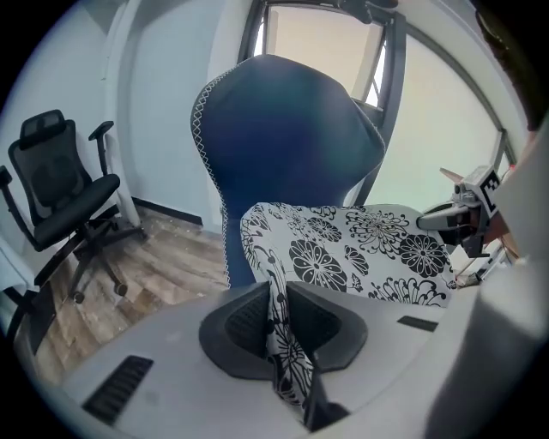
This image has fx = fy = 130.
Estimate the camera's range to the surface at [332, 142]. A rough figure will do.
Estimated at 26 centimetres.
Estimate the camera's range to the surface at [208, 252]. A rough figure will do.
Estimated at 70 centimetres.
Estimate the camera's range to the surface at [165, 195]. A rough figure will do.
Estimated at 75 centimetres.
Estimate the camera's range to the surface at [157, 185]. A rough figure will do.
Estimated at 72 centimetres.
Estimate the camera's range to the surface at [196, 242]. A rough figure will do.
Estimated at 73 centimetres.
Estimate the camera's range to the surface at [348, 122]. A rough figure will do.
Estimated at 25 centimetres.
